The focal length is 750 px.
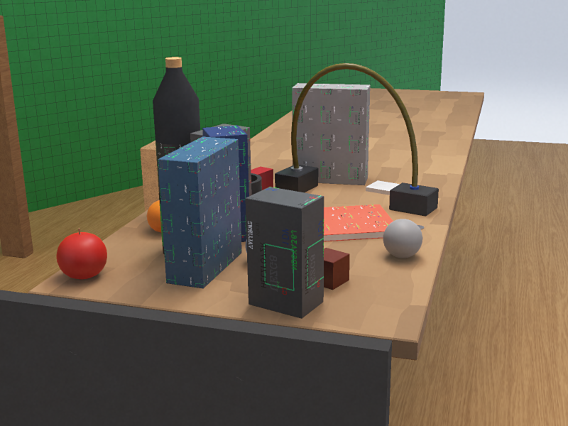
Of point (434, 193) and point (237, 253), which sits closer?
point (237, 253)

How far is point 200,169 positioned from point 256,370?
0.50 metres

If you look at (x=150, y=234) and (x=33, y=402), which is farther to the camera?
(x=150, y=234)

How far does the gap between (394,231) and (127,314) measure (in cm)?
64.1

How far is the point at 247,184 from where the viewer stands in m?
1.33

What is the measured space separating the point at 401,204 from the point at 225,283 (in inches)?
18.58

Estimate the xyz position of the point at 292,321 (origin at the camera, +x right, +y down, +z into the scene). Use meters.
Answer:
(0.013, 0.154, 1.065)

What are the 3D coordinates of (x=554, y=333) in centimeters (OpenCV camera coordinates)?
(97.1, 43.3, 270.0)

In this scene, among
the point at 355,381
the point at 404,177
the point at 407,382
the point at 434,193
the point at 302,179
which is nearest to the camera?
the point at 355,381

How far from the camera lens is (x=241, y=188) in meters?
1.33

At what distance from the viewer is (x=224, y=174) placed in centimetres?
120.8

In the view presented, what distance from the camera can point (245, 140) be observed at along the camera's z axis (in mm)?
1305

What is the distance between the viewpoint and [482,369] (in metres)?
2.47

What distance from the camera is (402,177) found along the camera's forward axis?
1.75 metres

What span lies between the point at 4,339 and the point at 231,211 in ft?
1.79

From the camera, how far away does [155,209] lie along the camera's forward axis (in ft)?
4.55

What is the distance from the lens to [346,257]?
3.860ft
